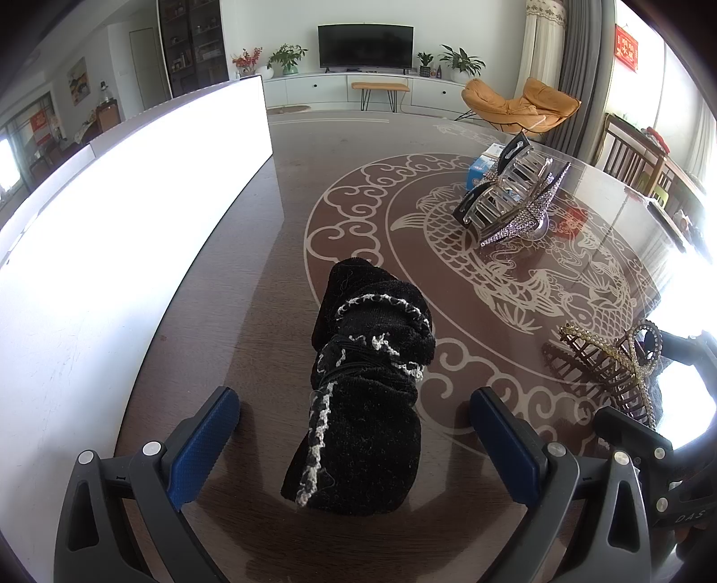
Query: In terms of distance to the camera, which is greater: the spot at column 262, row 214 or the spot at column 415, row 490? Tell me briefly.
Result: Looks like the spot at column 262, row 214.
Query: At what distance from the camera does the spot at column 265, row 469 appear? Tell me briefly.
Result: The spot at column 265, row 469 sits about 9.6 cm away.
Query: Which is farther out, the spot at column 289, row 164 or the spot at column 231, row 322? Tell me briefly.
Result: The spot at column 289, row 164, I'd say.
